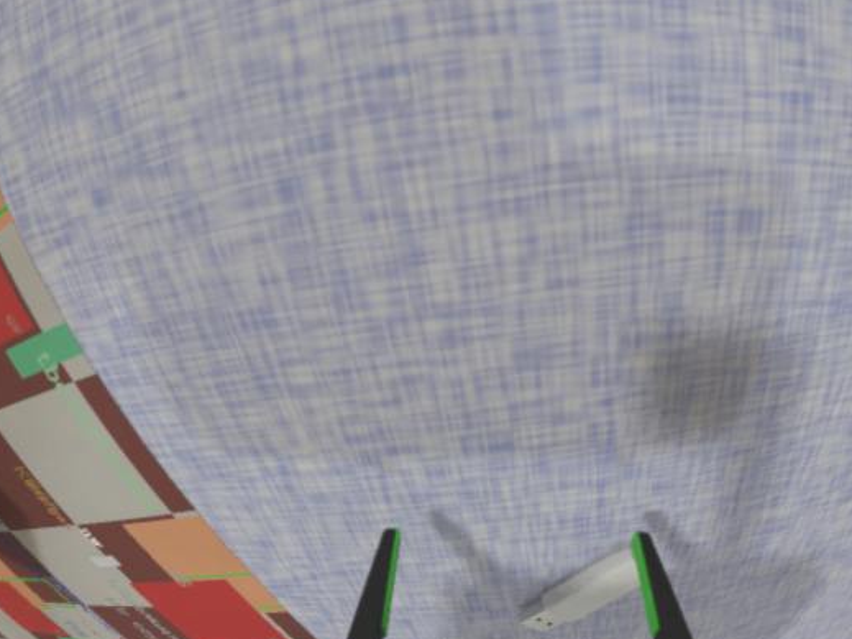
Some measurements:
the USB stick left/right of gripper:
right
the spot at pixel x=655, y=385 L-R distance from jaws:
3.1 cm to the right
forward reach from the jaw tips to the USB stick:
1.1 cm
